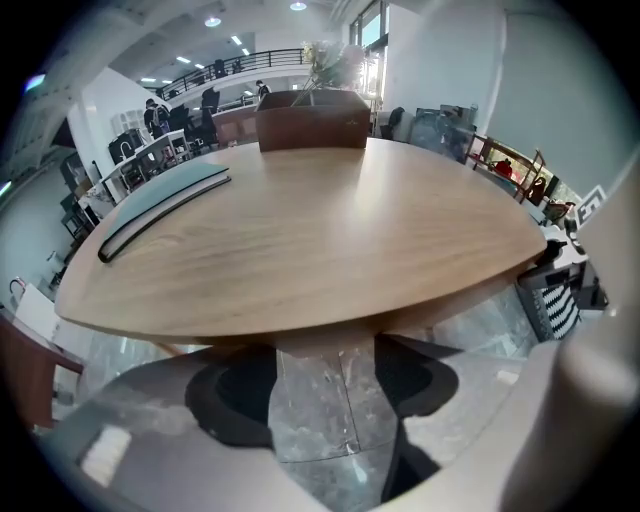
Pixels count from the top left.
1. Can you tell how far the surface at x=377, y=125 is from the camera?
Looks like 209.9 centimeters.
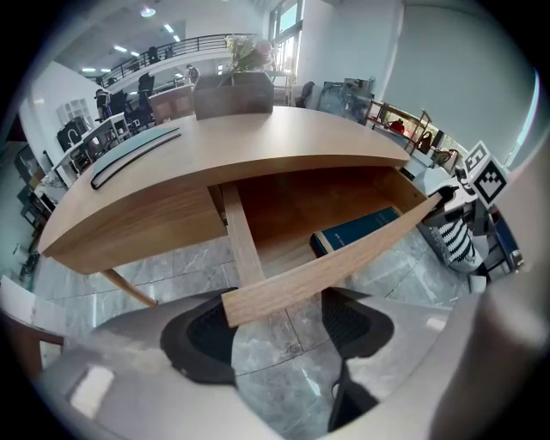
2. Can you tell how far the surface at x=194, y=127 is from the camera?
Looks like 17.8 centimeters.
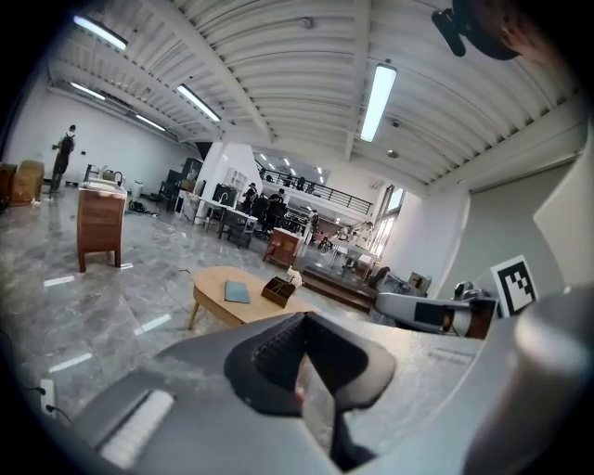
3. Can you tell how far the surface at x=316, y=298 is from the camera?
Looks like 214.5 centimeters.
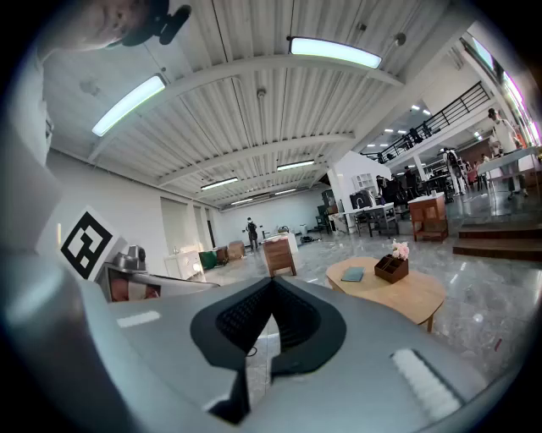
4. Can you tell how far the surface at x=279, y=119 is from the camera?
Looks like 207.1 centimeters.
